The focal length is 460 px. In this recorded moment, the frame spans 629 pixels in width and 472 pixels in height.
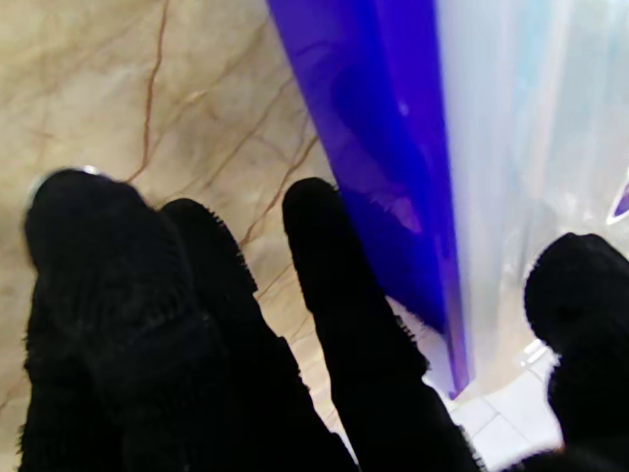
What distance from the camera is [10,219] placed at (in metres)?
0.11

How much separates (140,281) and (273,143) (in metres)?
0.09

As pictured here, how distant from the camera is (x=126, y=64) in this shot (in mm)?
103

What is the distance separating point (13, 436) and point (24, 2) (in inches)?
5.50

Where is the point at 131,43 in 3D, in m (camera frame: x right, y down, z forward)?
(-0.040, -0.042, 0.102)

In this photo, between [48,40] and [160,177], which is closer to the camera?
[48,40]

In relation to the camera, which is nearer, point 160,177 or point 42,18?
point 42,18

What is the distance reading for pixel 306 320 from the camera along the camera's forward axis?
0.23 metres

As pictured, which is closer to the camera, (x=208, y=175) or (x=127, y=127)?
(x=127, y=127)

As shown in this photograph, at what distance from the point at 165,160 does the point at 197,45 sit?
0.03m

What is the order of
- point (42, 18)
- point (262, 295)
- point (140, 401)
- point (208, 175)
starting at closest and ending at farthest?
point (140, 401)
point (42, 18)
point (208, 175)
point (262, 295)

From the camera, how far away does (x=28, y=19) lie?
8.8cm

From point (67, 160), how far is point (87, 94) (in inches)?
0.67

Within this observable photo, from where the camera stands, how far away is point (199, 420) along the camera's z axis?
0.07 metres

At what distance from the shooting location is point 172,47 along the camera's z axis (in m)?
0.11

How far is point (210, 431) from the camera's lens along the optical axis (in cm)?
6.5

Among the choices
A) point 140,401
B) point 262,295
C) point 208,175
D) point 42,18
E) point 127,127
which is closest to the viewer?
point 140,401

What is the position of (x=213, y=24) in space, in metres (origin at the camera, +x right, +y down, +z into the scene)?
(-0.024, -0.049, 0.110)

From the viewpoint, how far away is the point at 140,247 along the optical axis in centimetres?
6.6

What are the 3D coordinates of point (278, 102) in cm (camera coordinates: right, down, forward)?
(-1.0, -3.8, 13.4)

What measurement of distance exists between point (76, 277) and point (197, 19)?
7.0 cm

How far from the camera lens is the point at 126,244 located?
6.6 cm
